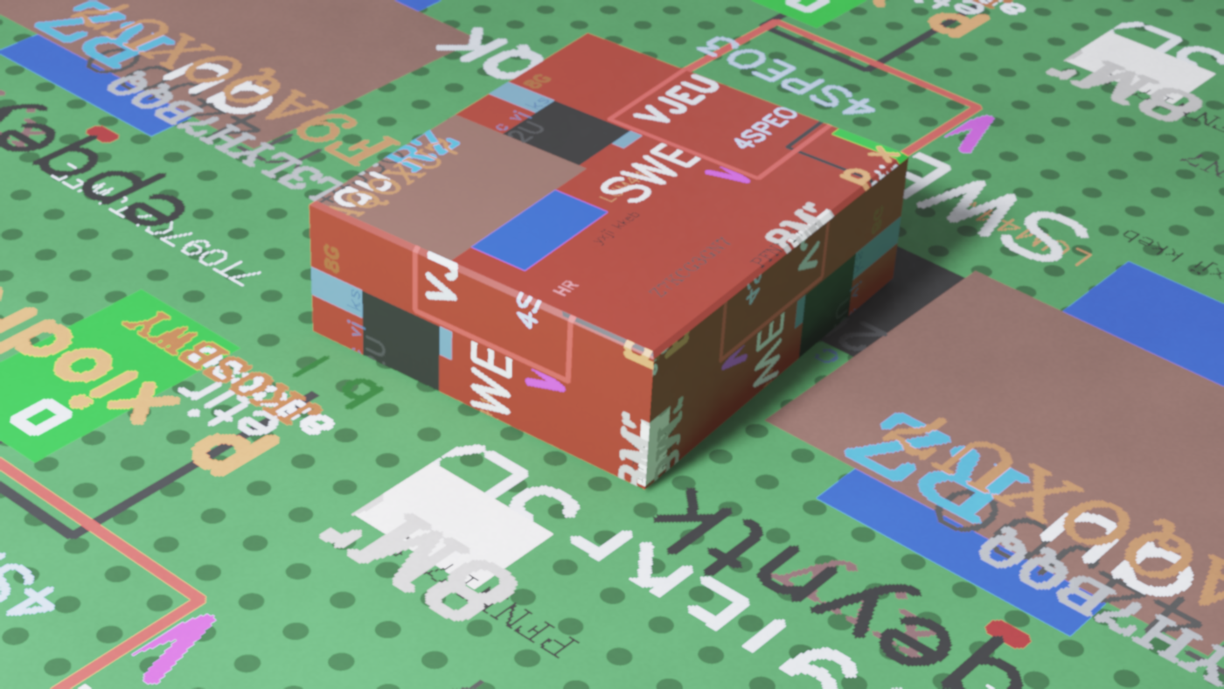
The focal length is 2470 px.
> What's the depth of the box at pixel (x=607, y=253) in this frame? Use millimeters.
419 millimeters
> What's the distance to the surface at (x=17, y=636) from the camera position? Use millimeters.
376 millimeters
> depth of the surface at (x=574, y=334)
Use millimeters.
404 millimeters
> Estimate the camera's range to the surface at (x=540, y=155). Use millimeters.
444 millimeters
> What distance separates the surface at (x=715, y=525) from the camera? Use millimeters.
405 millimeters
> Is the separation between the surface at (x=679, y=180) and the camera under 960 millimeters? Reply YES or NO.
YES
